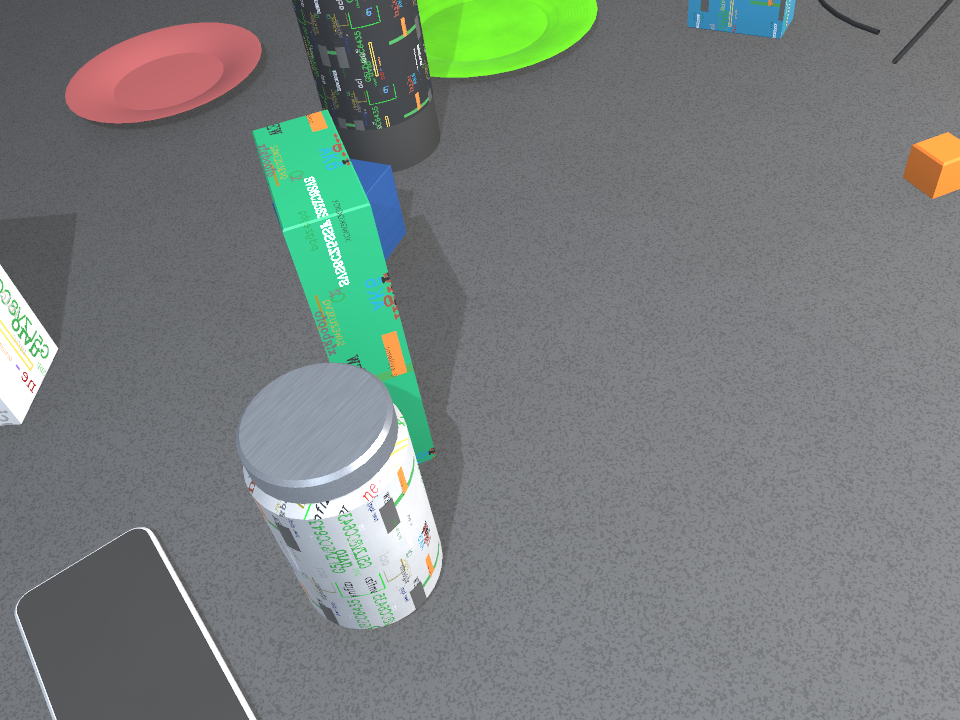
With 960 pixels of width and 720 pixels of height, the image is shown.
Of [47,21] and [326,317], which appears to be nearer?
[326,317]

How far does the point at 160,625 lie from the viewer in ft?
1.371

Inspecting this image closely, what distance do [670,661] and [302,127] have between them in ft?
0.972

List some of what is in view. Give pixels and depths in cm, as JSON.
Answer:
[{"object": "plate", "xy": [499, 33], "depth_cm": 80.5}, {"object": "block", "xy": [935, 165], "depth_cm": 56.1}]

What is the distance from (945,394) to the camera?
46.6 centimetres

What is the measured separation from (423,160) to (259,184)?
5.25 inches

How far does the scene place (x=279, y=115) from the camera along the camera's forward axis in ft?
2.486

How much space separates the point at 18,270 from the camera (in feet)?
2.120

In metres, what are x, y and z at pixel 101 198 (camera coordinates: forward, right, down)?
(0.701, -0.310, -0.132)

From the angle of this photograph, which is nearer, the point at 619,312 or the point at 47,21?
the point at 619,312

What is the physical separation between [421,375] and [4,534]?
9.84 inches

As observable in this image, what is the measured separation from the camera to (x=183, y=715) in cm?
38.6

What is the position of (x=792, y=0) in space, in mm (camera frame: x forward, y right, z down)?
(741, 271, -311)

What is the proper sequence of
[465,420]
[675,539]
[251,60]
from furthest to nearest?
[251,60] → [465,420] → [675,539]

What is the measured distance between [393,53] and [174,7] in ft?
1.536

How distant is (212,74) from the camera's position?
81.8 cm

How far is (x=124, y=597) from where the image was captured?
0.431 meters

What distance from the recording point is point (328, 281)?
0.370 metres
